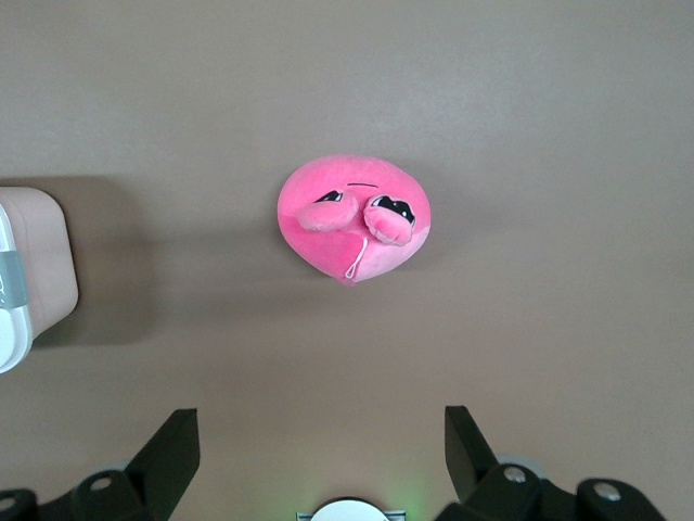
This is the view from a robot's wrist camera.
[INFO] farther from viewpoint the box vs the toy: The box
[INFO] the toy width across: 0.163 meters
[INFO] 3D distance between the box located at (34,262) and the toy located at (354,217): 0.410 meters
